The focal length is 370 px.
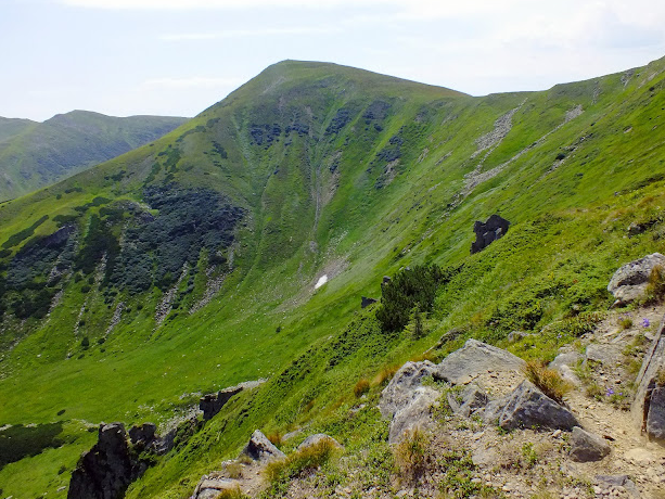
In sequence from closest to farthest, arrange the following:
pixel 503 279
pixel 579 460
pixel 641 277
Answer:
pixel 579 460, pixel 641 277, pixel 503 279

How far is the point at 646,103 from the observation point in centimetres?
7534

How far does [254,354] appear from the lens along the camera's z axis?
261ft

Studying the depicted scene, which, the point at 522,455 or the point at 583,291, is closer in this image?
the point at 522,455

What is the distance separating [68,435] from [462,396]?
83.5 m

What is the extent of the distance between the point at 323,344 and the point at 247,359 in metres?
46.6

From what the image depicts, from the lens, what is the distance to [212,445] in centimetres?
3679

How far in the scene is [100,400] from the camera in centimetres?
7996

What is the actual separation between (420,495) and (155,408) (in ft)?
244

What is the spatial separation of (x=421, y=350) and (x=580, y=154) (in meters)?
71.6

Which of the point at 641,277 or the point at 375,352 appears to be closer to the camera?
the point at 641,277

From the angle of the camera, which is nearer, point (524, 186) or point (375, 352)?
point (375, 352)

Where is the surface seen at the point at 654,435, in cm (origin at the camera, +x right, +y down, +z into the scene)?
(769, 444, 882)

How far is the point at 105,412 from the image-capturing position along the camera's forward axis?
75.0 m

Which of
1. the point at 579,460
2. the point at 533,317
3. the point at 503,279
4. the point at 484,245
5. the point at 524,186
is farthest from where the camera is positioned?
the point at 524,186

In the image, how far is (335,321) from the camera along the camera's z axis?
71820mm

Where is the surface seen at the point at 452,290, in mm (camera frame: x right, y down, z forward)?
(9436, 3200, 29041)

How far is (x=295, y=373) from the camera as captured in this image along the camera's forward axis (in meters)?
36.7

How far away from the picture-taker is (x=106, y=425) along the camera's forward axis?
4607cm

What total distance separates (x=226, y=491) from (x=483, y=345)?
38.7 feet

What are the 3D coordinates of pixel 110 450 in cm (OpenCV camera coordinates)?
(-2643, 2397, 4473)

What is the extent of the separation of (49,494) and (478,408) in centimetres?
6916

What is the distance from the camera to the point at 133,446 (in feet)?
153
